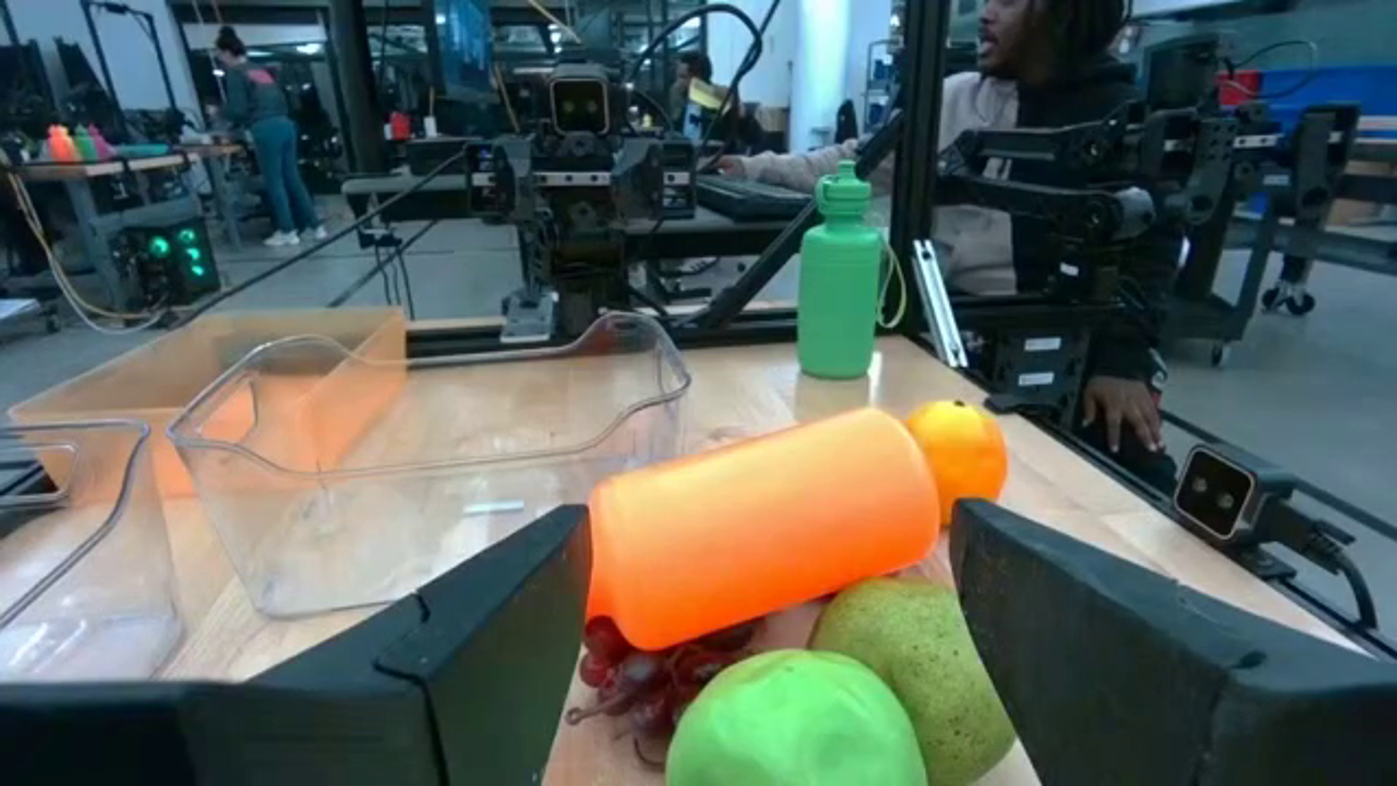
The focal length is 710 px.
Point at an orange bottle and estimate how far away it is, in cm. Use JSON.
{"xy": [745, 527], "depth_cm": 27.5}
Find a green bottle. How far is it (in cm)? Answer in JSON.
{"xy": [841, 247], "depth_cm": 61.7}
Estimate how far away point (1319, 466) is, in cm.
210.8
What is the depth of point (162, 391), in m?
0.572
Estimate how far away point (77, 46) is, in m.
3.915
